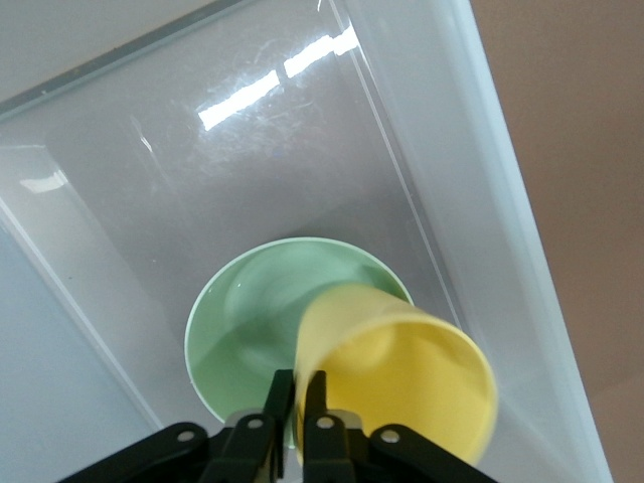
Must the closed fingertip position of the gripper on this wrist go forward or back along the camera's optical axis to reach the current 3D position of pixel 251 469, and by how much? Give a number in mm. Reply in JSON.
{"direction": "back", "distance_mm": 74}

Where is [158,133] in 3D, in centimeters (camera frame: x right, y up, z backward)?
(-8.7, 5.9, -20.3)

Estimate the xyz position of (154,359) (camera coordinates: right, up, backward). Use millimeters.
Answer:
(-104, -70, -237)

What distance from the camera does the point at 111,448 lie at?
0.817 ft

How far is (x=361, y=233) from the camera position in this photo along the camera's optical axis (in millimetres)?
228

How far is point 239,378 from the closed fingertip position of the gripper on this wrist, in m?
0.072

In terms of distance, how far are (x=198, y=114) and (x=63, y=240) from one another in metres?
0.103

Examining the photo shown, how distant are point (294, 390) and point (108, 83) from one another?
0.173 meters

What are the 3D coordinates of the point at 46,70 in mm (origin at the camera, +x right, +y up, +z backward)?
(-136, 85, -189)

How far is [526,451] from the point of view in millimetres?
288

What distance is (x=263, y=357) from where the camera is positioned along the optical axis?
0.233 metres

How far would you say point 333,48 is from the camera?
0.199 metres

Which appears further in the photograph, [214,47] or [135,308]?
[135,308]

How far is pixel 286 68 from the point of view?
0.656ft

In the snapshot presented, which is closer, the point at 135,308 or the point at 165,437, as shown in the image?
the point at 165,437

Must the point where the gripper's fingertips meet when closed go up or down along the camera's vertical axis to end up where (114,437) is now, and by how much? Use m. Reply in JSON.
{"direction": "down", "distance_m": 0.060}

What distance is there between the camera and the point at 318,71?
0.202m

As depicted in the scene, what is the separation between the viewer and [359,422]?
126mm

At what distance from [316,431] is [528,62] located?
0.705 ft

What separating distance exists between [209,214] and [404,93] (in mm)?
125

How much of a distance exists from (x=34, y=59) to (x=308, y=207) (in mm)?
152

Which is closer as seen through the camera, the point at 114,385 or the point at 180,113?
the point at 180,113

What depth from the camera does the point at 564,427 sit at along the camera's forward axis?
0.934 ft

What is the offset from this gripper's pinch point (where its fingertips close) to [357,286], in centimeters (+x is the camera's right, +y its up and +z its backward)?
(2.9, 4.0, -5.4)

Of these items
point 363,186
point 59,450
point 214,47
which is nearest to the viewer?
point 214,47

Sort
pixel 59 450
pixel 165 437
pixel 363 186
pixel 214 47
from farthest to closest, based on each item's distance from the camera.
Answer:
pixel 59 450 → pixel 363 186 → pixel 214 47 → pixel 165 437

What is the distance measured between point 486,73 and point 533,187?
72mm
